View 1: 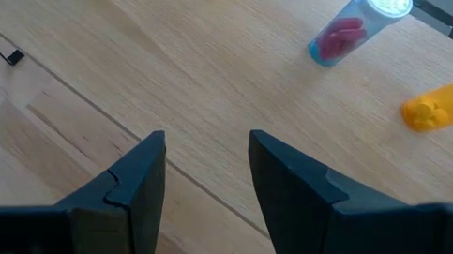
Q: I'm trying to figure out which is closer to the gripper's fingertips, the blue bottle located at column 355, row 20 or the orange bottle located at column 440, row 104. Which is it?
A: blue bottle
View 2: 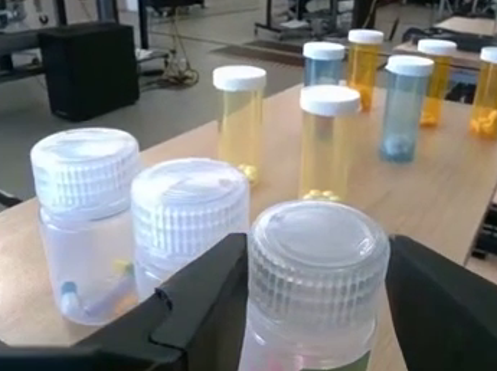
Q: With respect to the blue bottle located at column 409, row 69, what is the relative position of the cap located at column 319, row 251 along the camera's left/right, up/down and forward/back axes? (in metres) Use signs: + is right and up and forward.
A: (-0.066, -0.078, -0.170)
